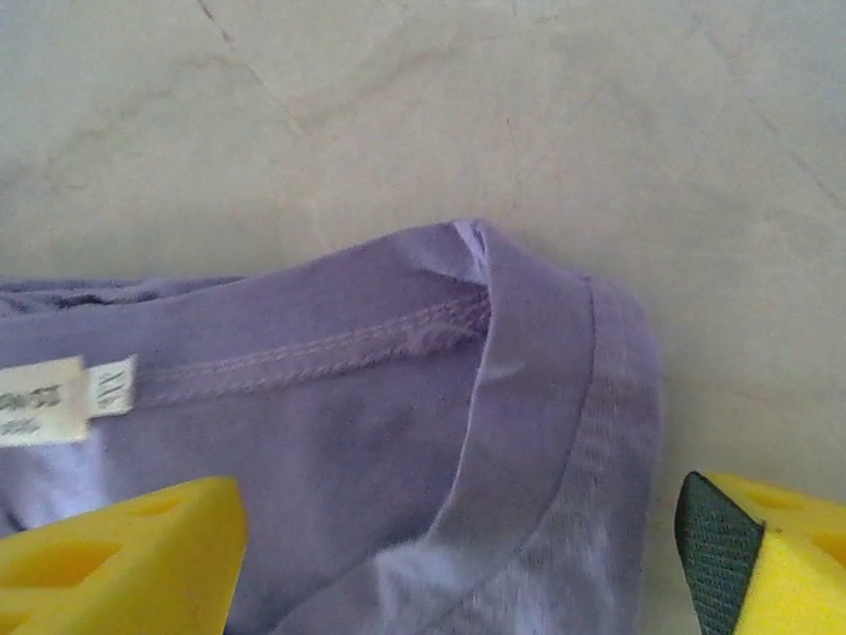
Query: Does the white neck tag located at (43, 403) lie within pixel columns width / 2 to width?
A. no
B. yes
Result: A
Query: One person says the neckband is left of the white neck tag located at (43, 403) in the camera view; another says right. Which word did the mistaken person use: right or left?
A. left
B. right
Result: A
